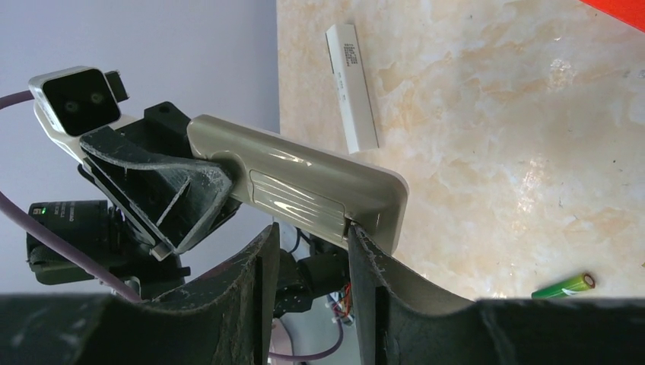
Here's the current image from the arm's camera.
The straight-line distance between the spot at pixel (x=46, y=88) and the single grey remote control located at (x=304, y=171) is 19.4 cm.
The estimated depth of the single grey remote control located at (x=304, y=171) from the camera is 15.4 cm.
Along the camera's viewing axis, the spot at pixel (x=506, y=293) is 27.4 cm out.
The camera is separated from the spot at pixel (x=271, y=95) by 67.6 cm.
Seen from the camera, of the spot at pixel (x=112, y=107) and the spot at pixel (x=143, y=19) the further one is the spot at pixel (x=143, y=19).
